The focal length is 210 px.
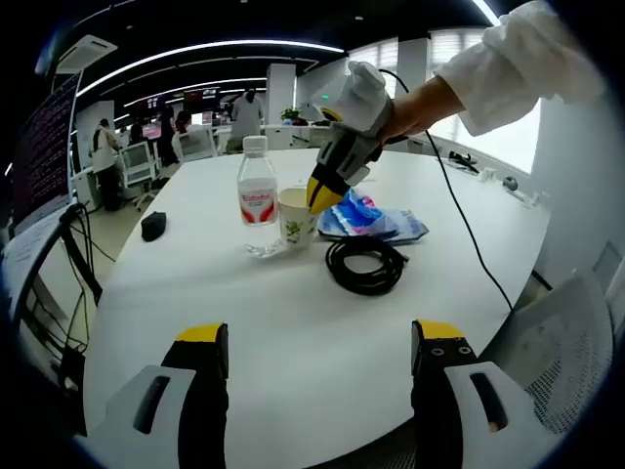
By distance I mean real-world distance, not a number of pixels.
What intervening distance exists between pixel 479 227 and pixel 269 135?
310.0 cm

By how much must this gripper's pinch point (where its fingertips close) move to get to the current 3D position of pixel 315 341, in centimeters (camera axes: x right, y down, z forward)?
(-0.2, 6.5, 7.5)

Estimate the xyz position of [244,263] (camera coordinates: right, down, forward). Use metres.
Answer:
(-0.114, 0.045, 0.297)

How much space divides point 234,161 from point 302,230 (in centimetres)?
71.2

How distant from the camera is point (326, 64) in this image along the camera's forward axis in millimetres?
4360

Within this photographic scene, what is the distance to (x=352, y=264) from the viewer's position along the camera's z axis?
12.21 inches

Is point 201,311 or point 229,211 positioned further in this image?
point 229,211

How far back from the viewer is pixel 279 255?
1.043 ft

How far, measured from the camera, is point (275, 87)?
15.575 ft

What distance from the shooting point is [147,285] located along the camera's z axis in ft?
0.743

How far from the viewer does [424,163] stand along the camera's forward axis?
1.099m

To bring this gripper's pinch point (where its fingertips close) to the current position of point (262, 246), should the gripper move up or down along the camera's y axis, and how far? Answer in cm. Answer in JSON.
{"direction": "up", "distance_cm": 3.0}

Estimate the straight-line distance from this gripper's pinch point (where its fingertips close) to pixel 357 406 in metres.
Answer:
0.115

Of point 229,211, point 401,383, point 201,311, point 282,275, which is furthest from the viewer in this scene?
point 229,211

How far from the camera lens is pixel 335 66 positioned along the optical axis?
4075 mm

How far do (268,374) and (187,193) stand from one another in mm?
560

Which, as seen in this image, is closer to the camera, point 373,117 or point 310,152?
point 373,117

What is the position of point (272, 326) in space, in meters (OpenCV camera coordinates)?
(-0.053, 0.105, 0.211)

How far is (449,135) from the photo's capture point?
2.114 metres

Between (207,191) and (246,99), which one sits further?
(246,99)

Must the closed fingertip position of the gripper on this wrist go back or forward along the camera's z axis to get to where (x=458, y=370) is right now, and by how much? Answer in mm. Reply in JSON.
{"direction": "back", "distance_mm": 69}

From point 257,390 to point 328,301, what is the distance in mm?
138

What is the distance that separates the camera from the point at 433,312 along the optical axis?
0.231 meters

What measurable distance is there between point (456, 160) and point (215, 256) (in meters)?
1.896

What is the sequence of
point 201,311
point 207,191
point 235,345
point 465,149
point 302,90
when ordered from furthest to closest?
point 302,90
point 465,149
point 207,191
point 201,311
point 235,345

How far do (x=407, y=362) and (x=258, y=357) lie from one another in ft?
0.514

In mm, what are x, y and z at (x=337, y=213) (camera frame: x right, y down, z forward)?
(34, -38, 400)
